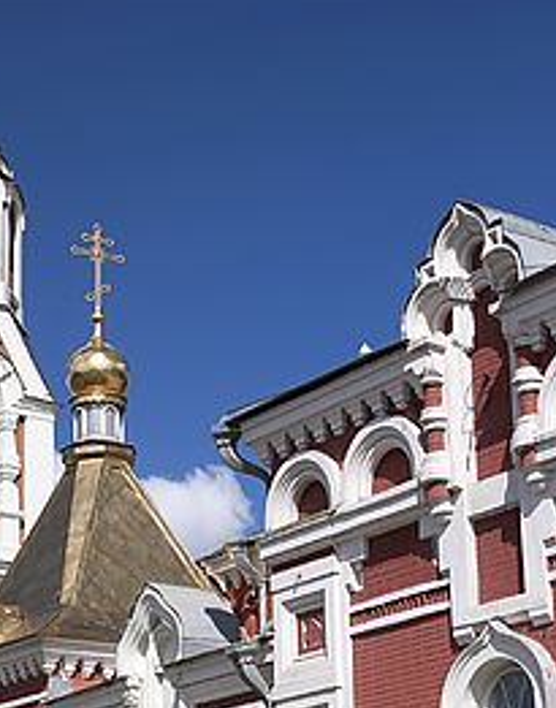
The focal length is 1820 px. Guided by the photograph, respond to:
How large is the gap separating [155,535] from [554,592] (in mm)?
10732

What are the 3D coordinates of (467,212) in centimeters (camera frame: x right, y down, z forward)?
(141, -104, 1383)

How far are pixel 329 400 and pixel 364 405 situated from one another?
41 cm

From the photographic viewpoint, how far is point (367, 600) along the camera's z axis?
1434 cm

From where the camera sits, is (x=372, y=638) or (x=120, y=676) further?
(x=120, y=676)

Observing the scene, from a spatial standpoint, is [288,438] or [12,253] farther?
[12,253]

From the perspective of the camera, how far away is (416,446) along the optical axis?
45.9ft

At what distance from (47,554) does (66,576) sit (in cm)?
124

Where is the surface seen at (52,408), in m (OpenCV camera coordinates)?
(-4.29, 1.03, 34.67)

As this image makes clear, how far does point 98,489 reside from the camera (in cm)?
2321

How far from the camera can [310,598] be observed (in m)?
14.9

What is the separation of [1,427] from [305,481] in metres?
19.6

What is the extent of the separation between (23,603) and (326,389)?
7985mm

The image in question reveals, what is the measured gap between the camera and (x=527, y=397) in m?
13.0

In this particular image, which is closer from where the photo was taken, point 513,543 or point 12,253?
point 513,543

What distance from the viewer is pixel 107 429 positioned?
24.2 meters

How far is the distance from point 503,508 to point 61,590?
8768mm

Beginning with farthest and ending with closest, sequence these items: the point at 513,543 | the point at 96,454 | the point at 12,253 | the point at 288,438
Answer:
the point at 12,253
the point at 96,454
the point at 288,438
the point at 513,543

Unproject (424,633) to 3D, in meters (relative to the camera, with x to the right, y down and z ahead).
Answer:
(1.11, 2.12, 13.74)

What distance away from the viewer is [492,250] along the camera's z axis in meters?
13.5

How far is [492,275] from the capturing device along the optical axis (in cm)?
1354

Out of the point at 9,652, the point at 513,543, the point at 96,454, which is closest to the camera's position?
the point at 513,543

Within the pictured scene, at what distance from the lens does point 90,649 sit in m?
19.1
